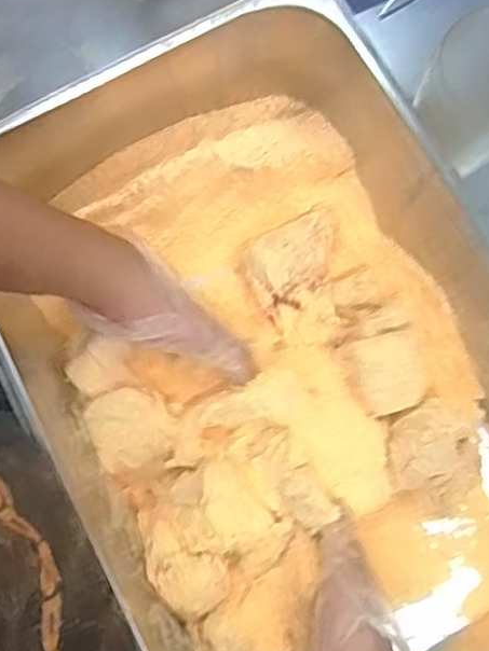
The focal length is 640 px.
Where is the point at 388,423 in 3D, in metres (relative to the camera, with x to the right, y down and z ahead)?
(0.109, 0.073, 0.499)

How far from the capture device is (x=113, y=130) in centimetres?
51.1

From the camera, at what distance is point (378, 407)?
484mm

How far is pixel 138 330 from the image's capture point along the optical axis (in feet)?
1.37

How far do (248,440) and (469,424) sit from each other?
199 mm

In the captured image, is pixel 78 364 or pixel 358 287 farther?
pixel 358 287

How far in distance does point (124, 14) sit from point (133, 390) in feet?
1.20

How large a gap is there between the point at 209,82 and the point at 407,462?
0.33 metres

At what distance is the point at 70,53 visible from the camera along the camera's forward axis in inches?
23.07

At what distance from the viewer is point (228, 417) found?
1.525 feet

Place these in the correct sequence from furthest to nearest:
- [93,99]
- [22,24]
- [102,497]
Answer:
[22,24] > [93,99] > [102,497]

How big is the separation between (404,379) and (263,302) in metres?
0.13

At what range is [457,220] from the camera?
0.44 m

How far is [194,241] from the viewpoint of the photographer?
1.839ft

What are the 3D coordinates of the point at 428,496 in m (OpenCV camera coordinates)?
(0.147, 0.135, 0.528)

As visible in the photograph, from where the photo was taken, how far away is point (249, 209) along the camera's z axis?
54.5 cm

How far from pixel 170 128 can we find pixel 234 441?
25.9cm

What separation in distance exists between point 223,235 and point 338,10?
20.6cm

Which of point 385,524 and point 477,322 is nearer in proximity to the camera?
point 477,322

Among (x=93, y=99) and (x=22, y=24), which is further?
(x=22, y=24)

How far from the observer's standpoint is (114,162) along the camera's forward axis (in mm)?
527

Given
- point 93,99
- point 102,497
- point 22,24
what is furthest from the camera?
point 22,24

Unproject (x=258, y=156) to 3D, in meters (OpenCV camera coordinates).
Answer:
(0.011, -0.138, 0.514)
